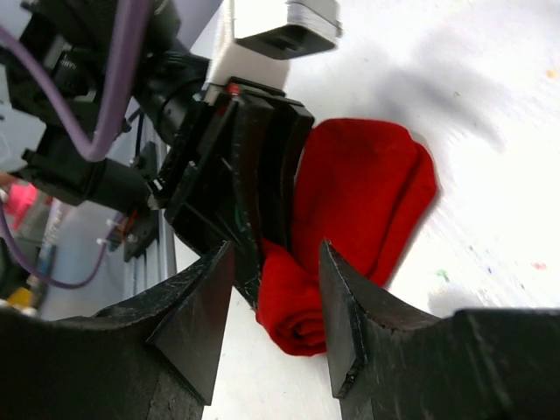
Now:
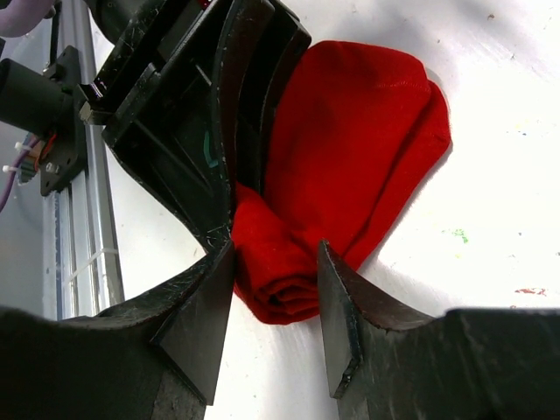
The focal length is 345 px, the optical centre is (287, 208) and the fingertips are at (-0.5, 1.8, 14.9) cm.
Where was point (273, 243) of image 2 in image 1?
[292, 286]
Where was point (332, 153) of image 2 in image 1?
[342, 209]
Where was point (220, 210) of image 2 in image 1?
[252, 265]
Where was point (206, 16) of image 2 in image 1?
[223, 123]
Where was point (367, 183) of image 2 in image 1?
[372, 229]
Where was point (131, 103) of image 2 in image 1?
[180, 191]
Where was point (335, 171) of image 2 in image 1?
[345, 223]
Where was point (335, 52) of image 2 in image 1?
[337, 128]
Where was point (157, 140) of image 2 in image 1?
[201, 215]
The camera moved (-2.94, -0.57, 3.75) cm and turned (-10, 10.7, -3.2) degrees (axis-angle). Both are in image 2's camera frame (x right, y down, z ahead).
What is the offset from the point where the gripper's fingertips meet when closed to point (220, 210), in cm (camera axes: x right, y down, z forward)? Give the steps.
Same point in image 1: (252, 265)
Lens distortion: small
Without the rotation = (252, 265) rotated by (10, -10.7, 3.2) degrees = (184, 201)
Parallax in x = 184 - 220 = -36 px
Pixels from centre = 184 - 287 = -103 px
Depth = (focal length * move right - pixels from centre * move ahead) / parallax = (345 * (-2.94) - (-103) * 3.75) / (-36) = (-1014.3 - (-386.25)) / (-36) = -628.05 / (-36) = 17.4 cm
Right of the camera = (x - centre x) * depth / focal length = (220 - 287) * 17.4 / 345 = -3.4 cm
Down from the camera = (y - centre y) * depth / focal length = (210 - 208) * 17.4 / 345 = 0.1 cm
From the fingertips = (right, down, depth) - fingertips = (-3.4, 0.1, 17.4) - (-0.5, 1.8, 14.9) = (-2.9, -1.7, 2.5) cm
Between the fingers? no
